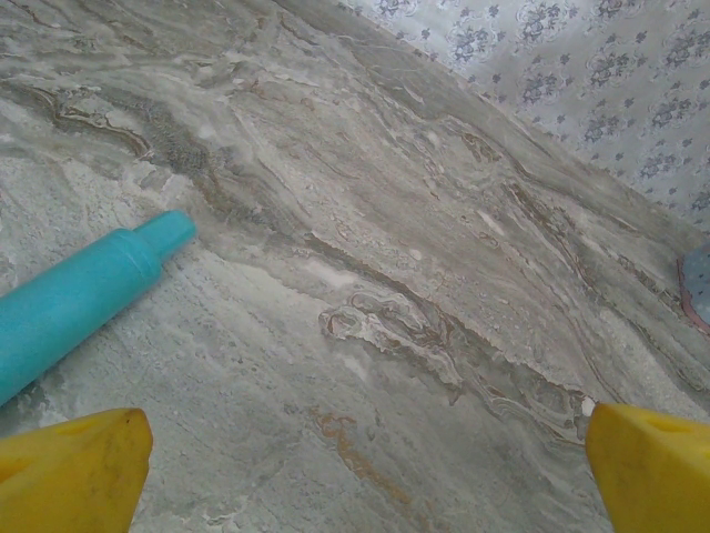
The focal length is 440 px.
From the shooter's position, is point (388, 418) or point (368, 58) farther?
point (368, 58)

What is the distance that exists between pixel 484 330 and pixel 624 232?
0.337 meters

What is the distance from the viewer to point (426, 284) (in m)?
0.323

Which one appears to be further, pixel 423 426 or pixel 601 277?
pixel 601 277

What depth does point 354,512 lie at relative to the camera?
209 mm

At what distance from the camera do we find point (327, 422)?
0.228 metres

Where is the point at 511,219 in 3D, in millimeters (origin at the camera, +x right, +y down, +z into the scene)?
(159, -47, 431)

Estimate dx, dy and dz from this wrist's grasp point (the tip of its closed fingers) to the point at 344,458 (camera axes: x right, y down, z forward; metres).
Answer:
(-0.006, 0.063, 0.129)

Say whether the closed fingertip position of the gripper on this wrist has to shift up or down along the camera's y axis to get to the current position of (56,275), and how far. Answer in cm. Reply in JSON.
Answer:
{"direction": "up", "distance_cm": 3.1}

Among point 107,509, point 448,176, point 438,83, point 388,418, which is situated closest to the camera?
point 107,509

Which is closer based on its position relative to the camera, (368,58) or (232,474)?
(232,474)

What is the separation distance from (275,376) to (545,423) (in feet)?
0.642

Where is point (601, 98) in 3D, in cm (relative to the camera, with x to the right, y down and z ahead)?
(33.9, -22.9, 58.5)

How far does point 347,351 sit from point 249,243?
8.9 centimetres

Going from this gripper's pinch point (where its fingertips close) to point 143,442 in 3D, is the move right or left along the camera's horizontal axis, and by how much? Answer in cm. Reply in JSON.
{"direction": "left", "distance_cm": 4.7}

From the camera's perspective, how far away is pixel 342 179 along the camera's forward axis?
346 mm

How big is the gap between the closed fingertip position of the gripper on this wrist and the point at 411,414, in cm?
17.3

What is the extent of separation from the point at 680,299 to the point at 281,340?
507 millimetres

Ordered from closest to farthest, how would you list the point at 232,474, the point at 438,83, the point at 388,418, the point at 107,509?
the point at 107,509
the point at 232,474
the point at 388,418
the point at 438,83

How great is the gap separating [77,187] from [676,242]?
0.710 metres

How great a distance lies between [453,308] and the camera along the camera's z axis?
1.056 ft

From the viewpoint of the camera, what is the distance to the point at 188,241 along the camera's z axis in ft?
0.778

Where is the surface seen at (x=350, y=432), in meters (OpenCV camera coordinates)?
(-0.001, 0.088, 0.231)

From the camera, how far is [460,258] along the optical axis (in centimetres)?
35.9

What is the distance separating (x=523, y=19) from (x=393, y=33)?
0.160 m

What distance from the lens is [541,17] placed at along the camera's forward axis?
0.528 m

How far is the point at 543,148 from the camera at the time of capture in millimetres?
570
